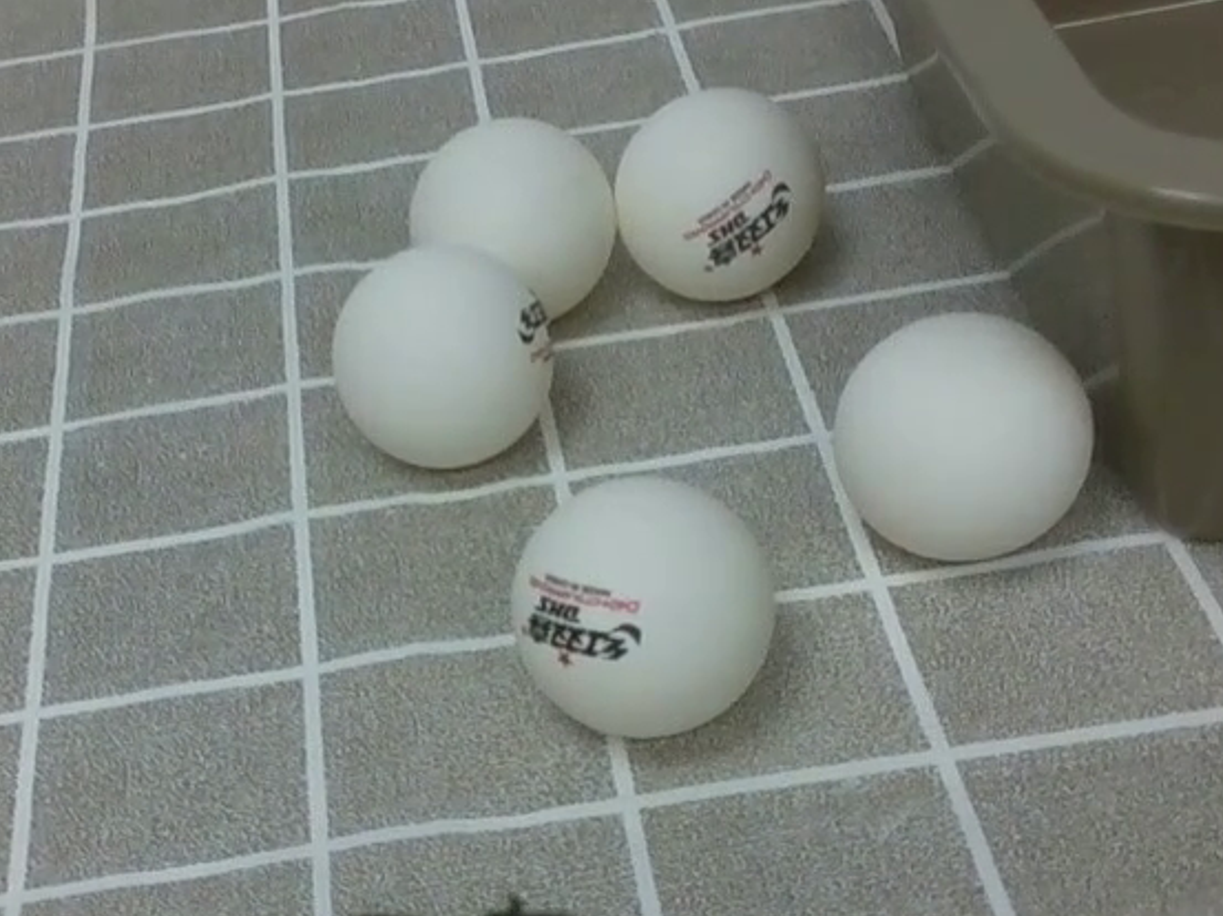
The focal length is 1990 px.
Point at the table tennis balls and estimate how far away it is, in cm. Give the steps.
Position in the image: (642, 609)
Edges: (513, 640), (771, 576)
Size in pixels = sqrt((771 - 513)^2 + (640 - 576)^2) = 266 px
Physical size ≈ 4.1 cm
Depth = focal length * physical size / size in pixels = 1990 * 4.1 / 266 = 30.7 cm
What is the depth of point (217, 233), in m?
0.437
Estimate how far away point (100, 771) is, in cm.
32.4
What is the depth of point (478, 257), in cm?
36.0
